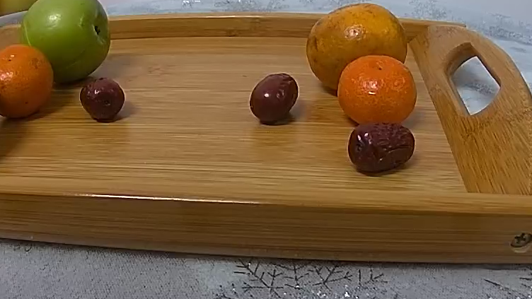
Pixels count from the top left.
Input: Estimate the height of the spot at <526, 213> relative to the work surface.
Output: 2.8 cm
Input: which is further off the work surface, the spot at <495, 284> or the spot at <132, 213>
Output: The spot at <132, 213>
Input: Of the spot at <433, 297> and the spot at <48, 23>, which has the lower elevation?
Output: The spot at <433, 297>
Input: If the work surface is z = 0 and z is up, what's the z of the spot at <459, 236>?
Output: 1.8 cm
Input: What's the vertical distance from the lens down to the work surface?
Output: 12.2 cm
